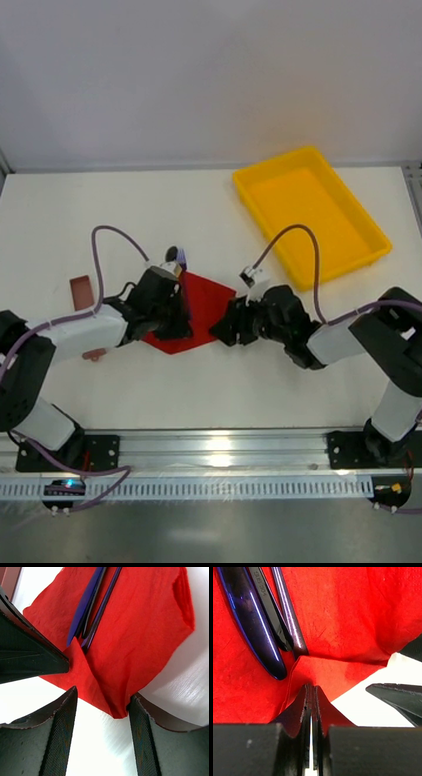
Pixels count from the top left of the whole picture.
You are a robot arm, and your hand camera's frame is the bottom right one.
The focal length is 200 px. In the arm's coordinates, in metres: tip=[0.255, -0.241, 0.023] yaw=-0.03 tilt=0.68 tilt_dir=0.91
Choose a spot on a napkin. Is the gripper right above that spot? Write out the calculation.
Napkin: pixel (381, 599)
Where the gripper would land: (306, 687)
Error right in the picture ≈ 0.054 m
Error up in the picture ≈ 0.066 m
Picture right, in the arm's axes = (cos(yaw), sin(yaw)) = (cos(-0.03), sin(-0.03)) = (1.000, -0.030)
Picture up, in the arm's axes = (-sin(yaw), cos(yaw)) = (0.030, 1.000)
Move = error right × picture right + error up × picture up = 0.054 × (1.000, -0.030) + 0.066 × (0.030, 1.000) = (0.056, 0.064) m
New position = tip + move = (0.255, -0.241) + (0.056, 0.064) = (0.311, -0.177) m
Length of the move = √(0.056² + 0.064²) = 0.085 m
Lined up (within 0.02 m)? 0.085 ≥ 0.02, so no
